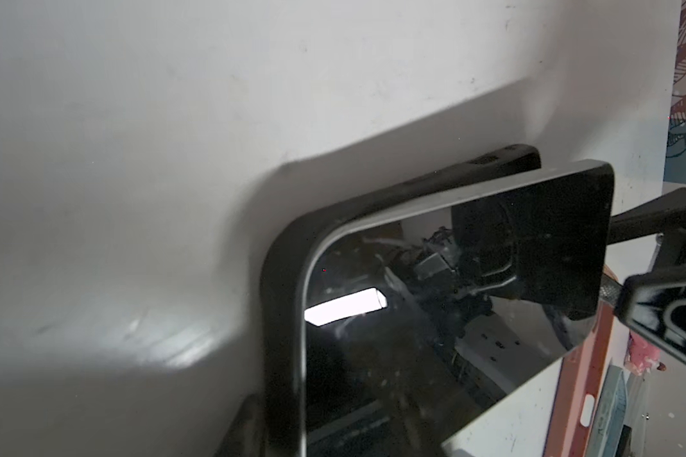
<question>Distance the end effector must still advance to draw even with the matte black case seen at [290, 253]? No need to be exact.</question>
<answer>1 centimetre</answer>
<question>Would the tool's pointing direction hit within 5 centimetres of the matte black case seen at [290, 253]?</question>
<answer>yes</answer>
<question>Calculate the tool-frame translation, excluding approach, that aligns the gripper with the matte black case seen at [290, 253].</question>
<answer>left 0.7 centimetres and up 3.3 centimetres</answer>
